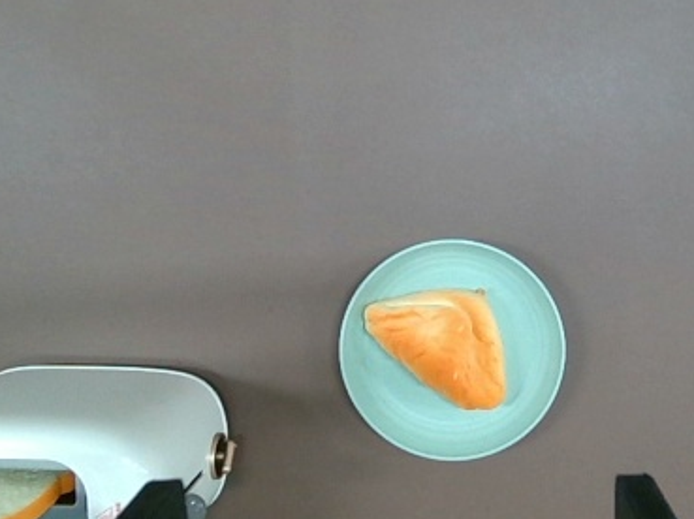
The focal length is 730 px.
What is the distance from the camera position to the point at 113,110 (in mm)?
682

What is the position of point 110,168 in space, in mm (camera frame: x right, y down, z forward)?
(-212, -84, 691)

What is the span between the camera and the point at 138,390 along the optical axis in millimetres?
643

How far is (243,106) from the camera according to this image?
2.177 feet

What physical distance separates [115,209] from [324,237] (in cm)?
19.3

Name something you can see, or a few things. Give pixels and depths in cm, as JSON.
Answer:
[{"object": "toaster", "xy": [42, 435], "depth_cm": 56.1}]

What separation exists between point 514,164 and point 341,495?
0.349 metres

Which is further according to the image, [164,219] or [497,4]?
[164,219]

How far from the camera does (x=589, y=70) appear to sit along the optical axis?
611 millimetres

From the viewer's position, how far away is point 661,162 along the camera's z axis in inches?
24.09

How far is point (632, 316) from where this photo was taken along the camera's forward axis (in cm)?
63.3

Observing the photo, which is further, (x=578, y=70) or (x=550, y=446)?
(x=550, y=446)

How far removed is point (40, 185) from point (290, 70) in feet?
0.831

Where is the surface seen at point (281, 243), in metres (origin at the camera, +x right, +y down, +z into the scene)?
(-0.058, -0.015, 0.675)

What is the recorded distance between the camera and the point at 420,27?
2.066ft

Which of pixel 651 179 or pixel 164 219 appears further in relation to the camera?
pixel 164 219

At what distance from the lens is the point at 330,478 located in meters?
0.699

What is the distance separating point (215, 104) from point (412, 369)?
29.5cm
